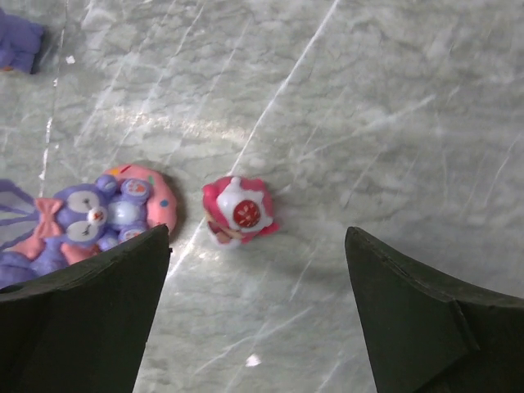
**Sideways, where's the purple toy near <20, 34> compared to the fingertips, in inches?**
6.1 inches left

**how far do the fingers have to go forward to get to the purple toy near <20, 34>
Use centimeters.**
12.9 centimeters

